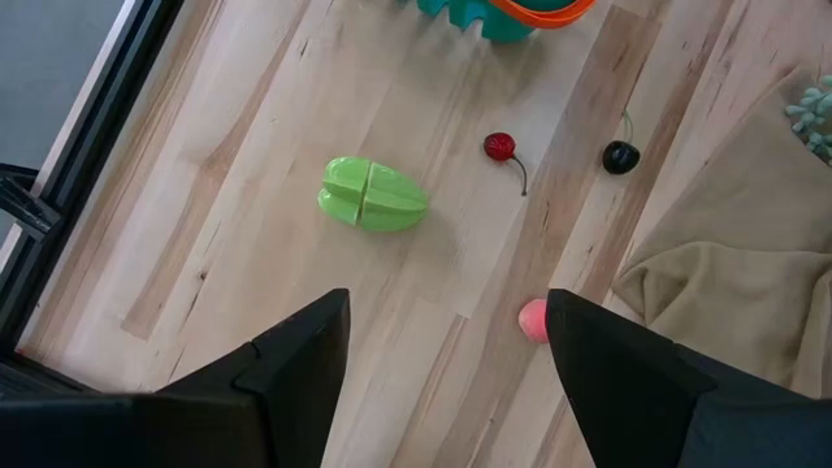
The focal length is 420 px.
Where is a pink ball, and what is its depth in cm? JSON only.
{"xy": [533, 313], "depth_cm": 30.6}
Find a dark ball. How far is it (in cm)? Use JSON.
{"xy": [622, 156], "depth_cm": 31.1}
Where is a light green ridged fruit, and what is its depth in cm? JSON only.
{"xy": [371, 196], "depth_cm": 29.0}
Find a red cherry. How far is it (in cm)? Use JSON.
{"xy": [498, 144], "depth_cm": 31.6}
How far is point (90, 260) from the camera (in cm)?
33.1
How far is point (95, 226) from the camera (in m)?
0.33
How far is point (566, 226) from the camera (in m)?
0.33
